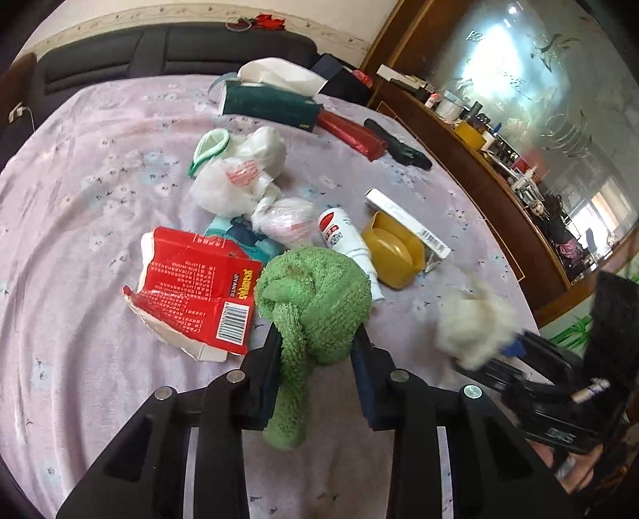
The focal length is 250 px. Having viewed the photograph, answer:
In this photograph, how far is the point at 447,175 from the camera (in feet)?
1.679

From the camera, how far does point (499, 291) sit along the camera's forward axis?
32.8 cm

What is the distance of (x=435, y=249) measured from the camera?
242 mm

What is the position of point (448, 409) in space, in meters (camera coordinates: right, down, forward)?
(0.043, 0.048, 0.062)

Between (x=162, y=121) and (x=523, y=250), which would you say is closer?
(x=162, y=121)

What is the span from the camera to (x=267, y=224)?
16.5 cm

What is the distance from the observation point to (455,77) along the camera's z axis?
28.19 inches

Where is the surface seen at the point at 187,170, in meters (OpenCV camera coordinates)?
(-0.138, -0.100, 0.219)

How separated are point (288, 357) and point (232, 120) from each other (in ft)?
0.979

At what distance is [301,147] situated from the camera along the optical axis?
30.8cm

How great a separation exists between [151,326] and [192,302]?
35 mm

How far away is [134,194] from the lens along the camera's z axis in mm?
178

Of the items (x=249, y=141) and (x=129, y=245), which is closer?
(x=129, y=245)

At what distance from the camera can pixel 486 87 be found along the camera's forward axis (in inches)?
60.02

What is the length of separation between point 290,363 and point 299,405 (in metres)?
0.023

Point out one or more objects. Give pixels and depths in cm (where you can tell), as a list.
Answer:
- knotted green terry cloth (316,296): 10.8 cm
- torn red carton (192,288): 14.9 cm
- lilac flowered tablecloth (80,192)

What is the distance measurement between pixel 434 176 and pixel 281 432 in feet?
1.767

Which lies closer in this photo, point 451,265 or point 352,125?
point 451,265
